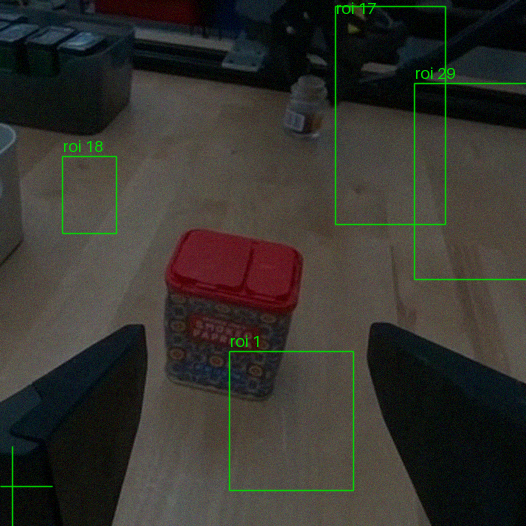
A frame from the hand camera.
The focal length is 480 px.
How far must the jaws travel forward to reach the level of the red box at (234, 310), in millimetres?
111
